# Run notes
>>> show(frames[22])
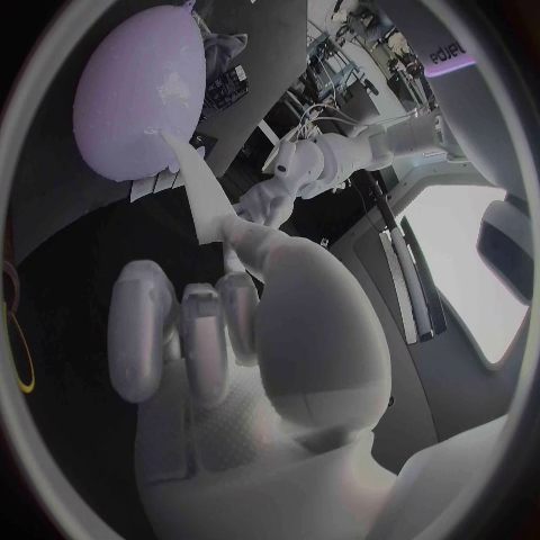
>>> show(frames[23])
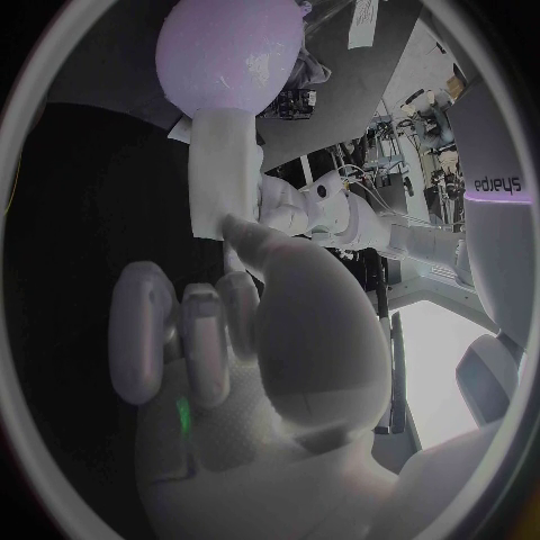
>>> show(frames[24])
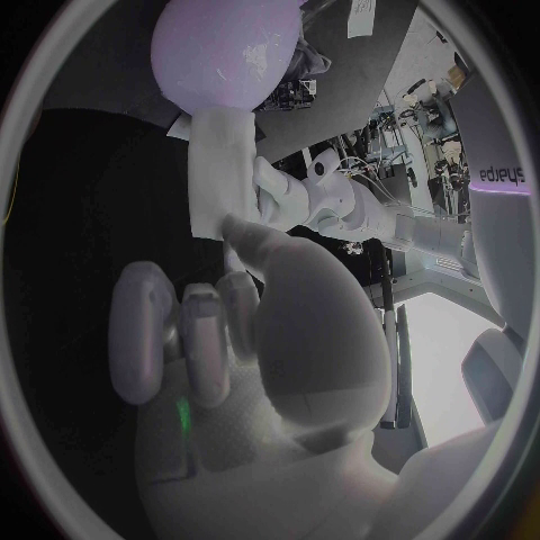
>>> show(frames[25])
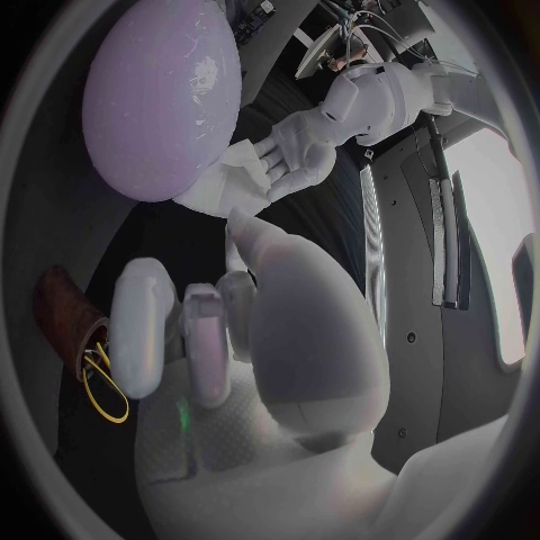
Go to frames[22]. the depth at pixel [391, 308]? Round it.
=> Roughly 128 cm.
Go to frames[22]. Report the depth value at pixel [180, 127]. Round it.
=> Estimated at 12 cm.
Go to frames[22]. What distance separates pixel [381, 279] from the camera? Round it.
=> About 159 cm from the camera.
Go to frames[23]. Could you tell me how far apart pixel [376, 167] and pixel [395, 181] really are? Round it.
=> I'd say 24 cm.
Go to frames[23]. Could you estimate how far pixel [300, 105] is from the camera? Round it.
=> Somewhere near 27 cm.
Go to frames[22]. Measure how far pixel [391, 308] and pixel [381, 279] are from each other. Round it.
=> 41 cm or so.
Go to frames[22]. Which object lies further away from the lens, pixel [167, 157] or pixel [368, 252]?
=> It would be pixel [368, 252].
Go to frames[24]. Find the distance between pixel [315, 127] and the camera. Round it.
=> Pixel [315, 127] sits about 47 cm away.
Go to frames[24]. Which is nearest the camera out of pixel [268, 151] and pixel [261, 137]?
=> It's pixel [261, 137].
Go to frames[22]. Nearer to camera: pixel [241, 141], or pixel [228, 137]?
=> The nearer one is pixel [228, 137].
